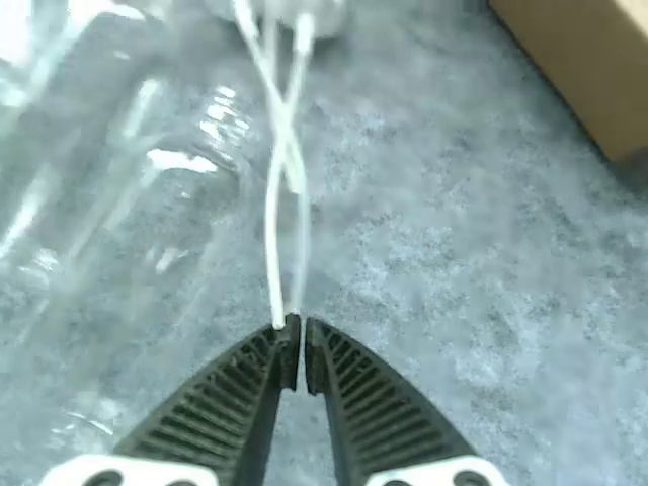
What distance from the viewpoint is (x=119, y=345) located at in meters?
0.148

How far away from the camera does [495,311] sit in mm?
146

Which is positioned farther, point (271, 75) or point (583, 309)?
point (271, 75)

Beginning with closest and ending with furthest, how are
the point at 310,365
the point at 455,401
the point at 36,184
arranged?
the point at 310,365 → the point at 455,401 → the point at 36,184

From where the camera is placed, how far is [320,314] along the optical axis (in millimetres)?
148

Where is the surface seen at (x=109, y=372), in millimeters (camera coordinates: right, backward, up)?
(-72, -146, -41)

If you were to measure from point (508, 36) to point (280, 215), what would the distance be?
108mm

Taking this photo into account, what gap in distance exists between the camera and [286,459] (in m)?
0.138

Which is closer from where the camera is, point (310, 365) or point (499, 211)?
point (310, 365)

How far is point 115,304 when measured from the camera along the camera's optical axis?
15.1cm

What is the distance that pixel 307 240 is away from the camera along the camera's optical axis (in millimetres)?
154

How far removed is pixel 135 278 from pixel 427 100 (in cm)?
11.9

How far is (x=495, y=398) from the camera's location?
0.459 feet

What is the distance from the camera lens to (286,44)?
17.3cm

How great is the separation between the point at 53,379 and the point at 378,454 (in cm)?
11.7

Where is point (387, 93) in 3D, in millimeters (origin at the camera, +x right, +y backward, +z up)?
(19, -166, 55)

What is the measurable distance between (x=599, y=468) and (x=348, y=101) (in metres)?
0.142

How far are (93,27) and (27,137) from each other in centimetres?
5.0

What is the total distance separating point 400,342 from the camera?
0.145 metres

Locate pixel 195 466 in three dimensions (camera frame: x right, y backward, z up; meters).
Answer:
(-0.024, -0.078, -0.038)

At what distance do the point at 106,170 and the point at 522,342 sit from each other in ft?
0.501

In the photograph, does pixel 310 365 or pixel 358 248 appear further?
pixel 358 248

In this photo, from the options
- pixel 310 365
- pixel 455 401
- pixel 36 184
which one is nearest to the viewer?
pixel 310 365
